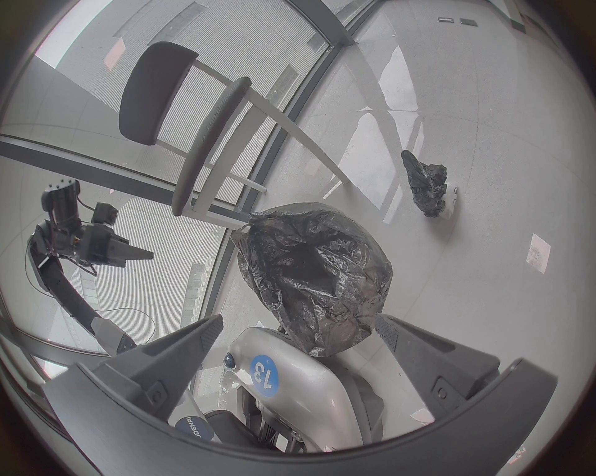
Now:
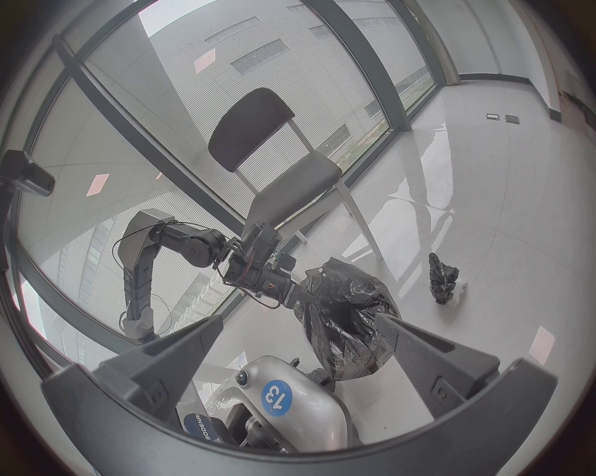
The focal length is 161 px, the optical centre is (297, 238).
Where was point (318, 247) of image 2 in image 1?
[281, 192]
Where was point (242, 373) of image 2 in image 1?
[228, 355]
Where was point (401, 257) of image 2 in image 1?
[371, 173]
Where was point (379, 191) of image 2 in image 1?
[330, 110]
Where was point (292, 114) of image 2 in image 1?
[195, 54]
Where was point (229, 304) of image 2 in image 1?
[215, 280]
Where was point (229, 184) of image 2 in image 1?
[160, 160]
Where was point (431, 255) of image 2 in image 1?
[404, 153]
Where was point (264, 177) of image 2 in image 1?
[191, 134]
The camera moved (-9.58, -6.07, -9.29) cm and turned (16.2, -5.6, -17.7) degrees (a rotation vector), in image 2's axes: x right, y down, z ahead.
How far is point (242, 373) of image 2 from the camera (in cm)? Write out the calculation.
In image 1: (228, 355)
Lens distortion: too large to triangulate
Depth by eye ≈ 38.6 cm
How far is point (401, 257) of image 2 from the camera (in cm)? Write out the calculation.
In image 1: (371, 173)
Lens distortion: too large to triangulate
Depth by eye ≈ 57.2 cm
